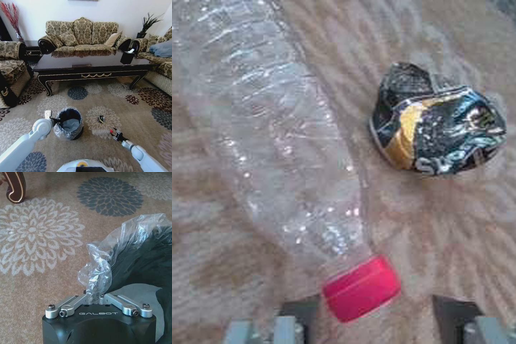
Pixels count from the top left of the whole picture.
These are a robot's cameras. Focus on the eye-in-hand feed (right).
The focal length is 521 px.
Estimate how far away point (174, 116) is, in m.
0.241
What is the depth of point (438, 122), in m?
0.348
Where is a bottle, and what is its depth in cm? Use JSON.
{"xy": [233, 73], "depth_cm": 21.4}
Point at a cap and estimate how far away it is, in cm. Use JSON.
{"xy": [361, 287], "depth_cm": 20.2}
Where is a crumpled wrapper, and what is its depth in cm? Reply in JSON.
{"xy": [438, 121], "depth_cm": 34.8}
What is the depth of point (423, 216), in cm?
34.0
